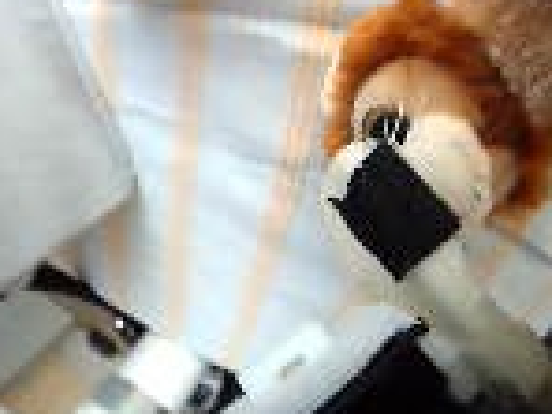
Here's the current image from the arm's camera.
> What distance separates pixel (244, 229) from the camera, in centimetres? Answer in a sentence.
The camera is separated from pixel (244, 229) by 17.8 centimetres.
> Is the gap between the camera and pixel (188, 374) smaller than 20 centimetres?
No
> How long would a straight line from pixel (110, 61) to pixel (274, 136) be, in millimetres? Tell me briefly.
Straight-line distance, pixel (110, 61) to pixel (274, 136): 114 millimetres.
